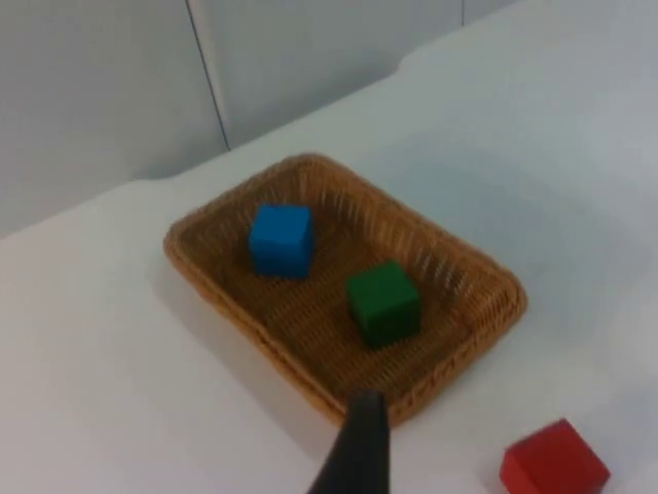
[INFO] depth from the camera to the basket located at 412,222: 23 in
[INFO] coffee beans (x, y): not found
